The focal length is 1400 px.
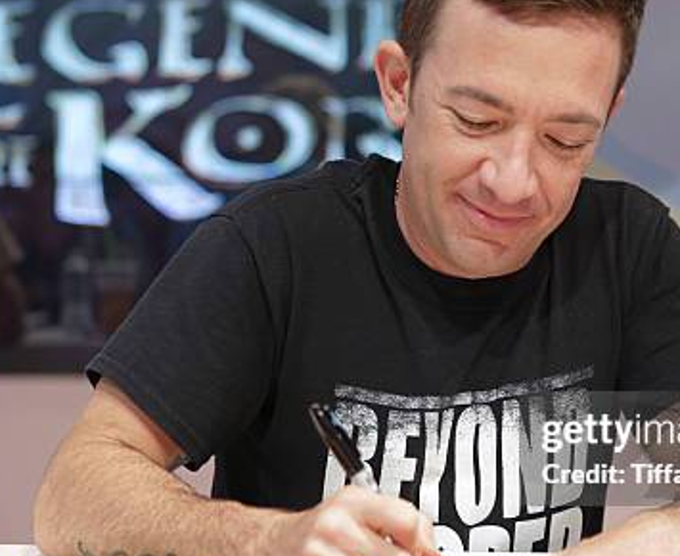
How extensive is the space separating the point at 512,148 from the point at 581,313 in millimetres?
270

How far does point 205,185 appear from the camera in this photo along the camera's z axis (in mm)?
3615

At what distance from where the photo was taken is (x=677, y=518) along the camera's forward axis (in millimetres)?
1274

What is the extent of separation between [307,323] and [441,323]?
15 cm

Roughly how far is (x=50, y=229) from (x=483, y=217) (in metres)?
2.37

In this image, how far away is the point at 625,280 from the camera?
5.39 feet

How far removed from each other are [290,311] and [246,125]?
2.08 metres

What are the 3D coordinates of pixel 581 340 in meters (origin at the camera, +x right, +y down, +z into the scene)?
(0.28, 0.07, 1.60)

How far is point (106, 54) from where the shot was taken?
3.64 metres

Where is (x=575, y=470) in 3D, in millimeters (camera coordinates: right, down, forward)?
(275, 225, 1619)

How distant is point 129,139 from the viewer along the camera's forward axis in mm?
3648

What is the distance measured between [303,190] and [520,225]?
0.97ft

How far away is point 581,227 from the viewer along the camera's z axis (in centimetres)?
167

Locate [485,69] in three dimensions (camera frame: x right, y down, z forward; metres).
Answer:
(0.15, -0.21, 1.43)

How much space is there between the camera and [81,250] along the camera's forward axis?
3678mm

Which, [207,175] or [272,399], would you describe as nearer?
[272,399]

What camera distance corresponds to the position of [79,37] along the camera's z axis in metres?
3.65

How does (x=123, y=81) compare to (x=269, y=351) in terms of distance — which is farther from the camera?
(x=123, y=81)

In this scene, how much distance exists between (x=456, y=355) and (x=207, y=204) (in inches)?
83.9

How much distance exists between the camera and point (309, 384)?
158 cm

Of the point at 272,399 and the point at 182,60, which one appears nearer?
the point at 272,399
